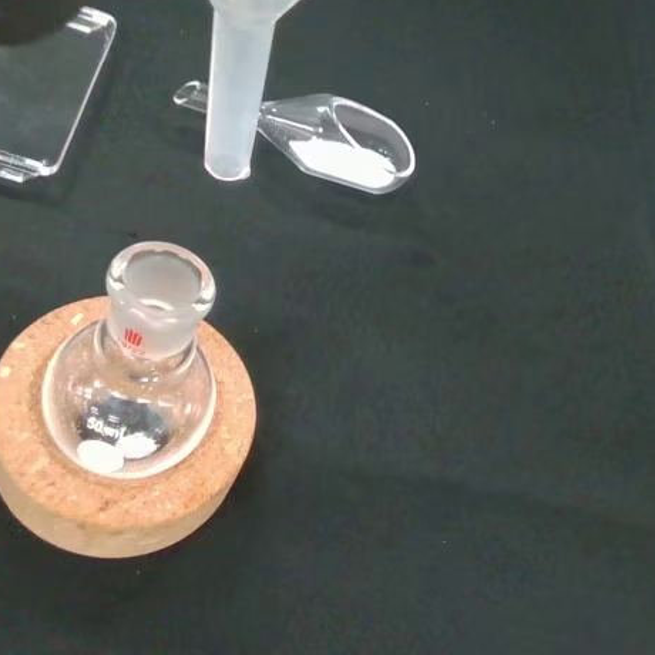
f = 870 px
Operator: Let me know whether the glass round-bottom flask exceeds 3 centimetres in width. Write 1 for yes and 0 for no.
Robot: 1
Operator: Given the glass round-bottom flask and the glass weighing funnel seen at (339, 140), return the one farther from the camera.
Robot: Looks like the glass weighing funnel.
